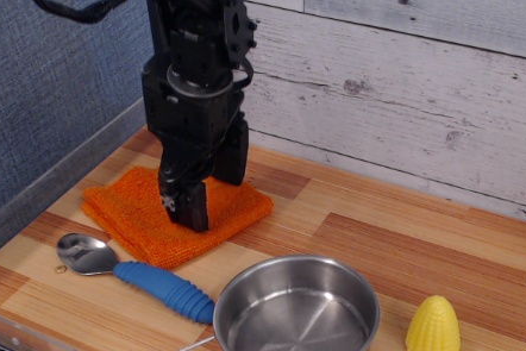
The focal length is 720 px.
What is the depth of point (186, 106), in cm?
45.5
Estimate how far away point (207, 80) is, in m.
0.437
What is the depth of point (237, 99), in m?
0.508
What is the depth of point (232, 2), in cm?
40.3
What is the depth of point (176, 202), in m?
0.474
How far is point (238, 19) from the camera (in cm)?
41.8
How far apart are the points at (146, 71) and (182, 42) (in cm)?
4.3
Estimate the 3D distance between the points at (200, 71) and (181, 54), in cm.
1.5
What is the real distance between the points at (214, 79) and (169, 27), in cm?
3.9
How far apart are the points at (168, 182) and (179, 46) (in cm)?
8.4
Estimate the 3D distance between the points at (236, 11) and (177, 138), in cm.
10.0
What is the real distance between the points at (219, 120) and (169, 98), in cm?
3.6
